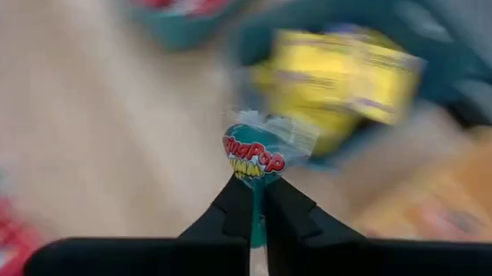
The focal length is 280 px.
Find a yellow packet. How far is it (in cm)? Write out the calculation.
Location: (386, 79)
Edges: (356, 77), (413, 93)
Size in pixels = √((413 − 356)² + (93 − 77)²) = 59 px
Real size ≈ 5.8 cm
Depth = focal length × real size / size in pixels = 280 × 5.8 / 59 = 27.5 cm
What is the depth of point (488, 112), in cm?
29.0
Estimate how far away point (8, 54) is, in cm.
30.4
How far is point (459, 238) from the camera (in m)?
0.267
